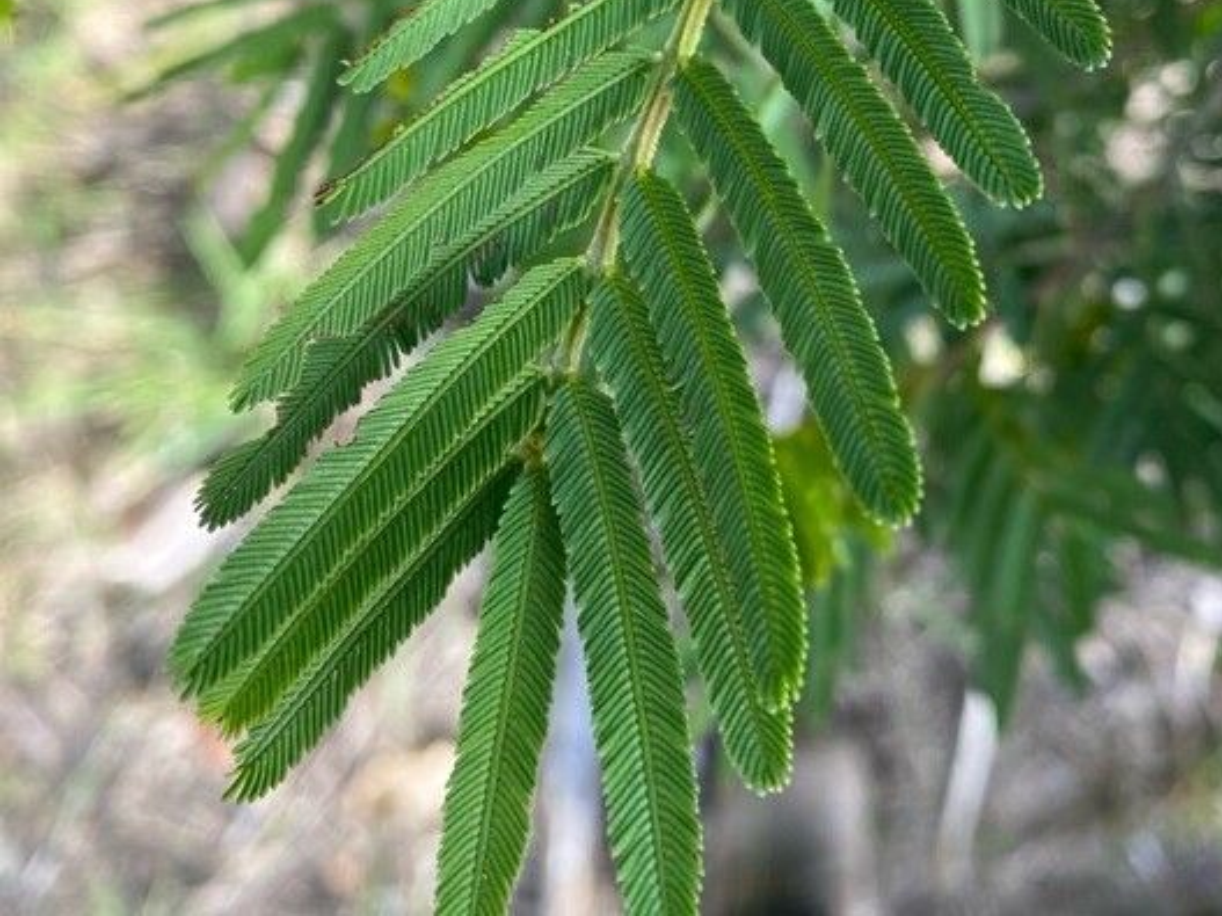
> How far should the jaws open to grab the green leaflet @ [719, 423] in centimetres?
0.6
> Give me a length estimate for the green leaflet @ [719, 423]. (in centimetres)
4.3
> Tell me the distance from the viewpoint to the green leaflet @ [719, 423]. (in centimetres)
21.6
